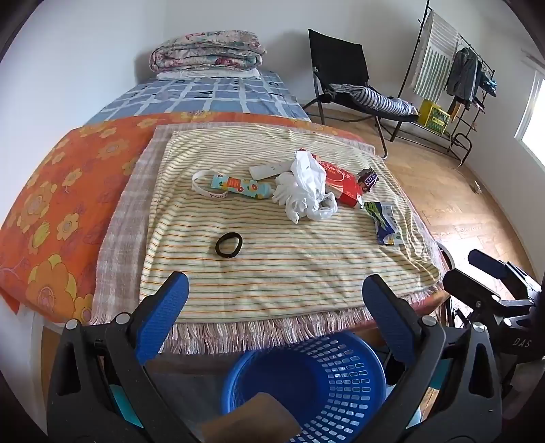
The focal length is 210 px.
the crumpled white plastic bag at (305, 189) observed depth:
313mm.
camera-to-blue-green snack packet at (385, 222) distance:
368mm.
the striped blanket at (273, 266) depth:
282mm.
the blue perforated basket at (313, 385) distance from viewpoint:
390mm.
the white remote at (269, 169) distance from viewpoint:
400mm.
the red box at (344, 184) range from camera:
397mm.
camera depth of the spot at (156, 186):
333mm.
